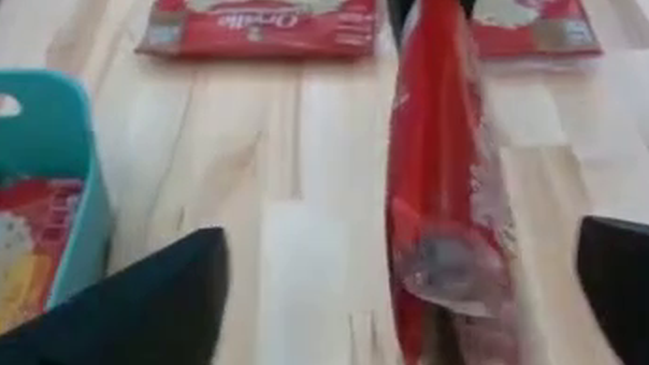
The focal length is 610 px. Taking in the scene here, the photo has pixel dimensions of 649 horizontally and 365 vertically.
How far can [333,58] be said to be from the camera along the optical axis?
0.406 m

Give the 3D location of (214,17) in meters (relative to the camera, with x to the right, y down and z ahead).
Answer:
(-0.077, -0.116, 0.423)

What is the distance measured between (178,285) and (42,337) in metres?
0.020

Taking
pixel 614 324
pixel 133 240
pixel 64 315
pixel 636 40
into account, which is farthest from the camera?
pixel 636 40

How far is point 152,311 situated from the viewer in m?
0.079

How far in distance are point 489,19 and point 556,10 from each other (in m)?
0.050

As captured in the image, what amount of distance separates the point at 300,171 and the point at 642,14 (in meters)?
0.283

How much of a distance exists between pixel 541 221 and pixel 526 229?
0.034ft

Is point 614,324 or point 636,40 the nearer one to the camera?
point 614,324

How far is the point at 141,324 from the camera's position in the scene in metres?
0.077

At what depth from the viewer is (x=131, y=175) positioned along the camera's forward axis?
0.351m

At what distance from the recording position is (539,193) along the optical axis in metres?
0.330

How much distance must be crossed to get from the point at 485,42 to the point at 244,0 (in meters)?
0.175

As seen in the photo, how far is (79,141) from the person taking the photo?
1.023 ft

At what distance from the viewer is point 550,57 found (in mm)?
392

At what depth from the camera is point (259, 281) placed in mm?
311

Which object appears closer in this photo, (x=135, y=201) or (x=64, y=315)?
(x=64, y=315)

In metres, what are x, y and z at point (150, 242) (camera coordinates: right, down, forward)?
(-0.091, 0.031, 0.322)

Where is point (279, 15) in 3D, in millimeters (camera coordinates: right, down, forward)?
(-31, -117, 421)

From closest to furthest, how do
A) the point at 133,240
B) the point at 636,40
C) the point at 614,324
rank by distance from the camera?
the point at 614,324 → the point at 133,240 → the point at 636,40

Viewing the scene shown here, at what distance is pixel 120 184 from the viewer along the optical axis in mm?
348

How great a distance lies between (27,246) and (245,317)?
10.8cm

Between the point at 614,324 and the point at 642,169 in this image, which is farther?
the point at 642,169
